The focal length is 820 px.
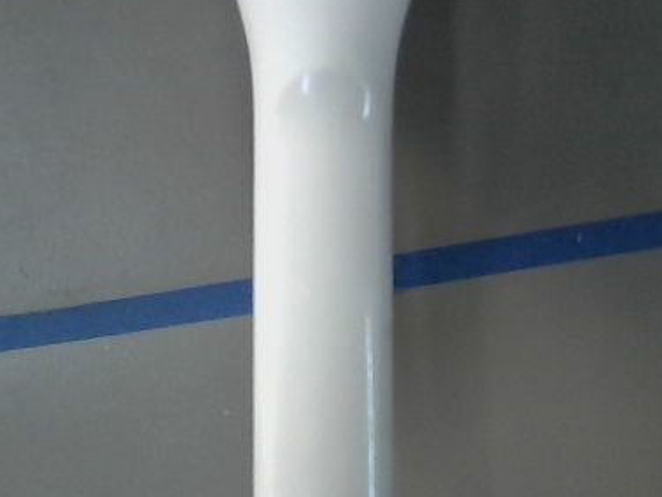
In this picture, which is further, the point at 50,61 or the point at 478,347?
the point at 478,347

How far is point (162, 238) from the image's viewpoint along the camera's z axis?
206 mm

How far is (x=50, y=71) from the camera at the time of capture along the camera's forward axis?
19.1cm

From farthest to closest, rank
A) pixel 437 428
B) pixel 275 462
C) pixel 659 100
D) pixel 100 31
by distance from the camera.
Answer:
pixel 437 428 → pixel 659 100 → pixel 100 31 → pixel 275 462

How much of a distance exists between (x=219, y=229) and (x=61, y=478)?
86 millimetres

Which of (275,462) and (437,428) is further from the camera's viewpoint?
(437,428)

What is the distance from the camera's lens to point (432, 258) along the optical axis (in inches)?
8.48

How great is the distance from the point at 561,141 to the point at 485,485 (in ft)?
0.328

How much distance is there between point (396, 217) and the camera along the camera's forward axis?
21.1 cm

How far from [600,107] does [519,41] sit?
0.088ft

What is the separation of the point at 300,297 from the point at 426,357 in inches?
3.76

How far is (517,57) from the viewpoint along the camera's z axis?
7.97 inches

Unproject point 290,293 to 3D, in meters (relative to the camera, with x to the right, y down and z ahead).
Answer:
(-0.007, 0.008, 0.137)

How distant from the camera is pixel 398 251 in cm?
21.4

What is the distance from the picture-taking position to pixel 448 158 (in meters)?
0.208

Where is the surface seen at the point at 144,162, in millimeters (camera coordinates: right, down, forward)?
(-46, -21, 200)

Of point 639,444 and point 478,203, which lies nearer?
point 478,203

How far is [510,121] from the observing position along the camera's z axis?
0.207 m

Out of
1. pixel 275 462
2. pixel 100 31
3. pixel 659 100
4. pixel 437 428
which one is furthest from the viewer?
pixel 437 428

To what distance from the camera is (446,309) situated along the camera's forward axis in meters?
0.220

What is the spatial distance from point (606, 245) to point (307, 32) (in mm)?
117

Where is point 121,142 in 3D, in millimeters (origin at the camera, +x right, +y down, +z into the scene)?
(-51, -26, 198)
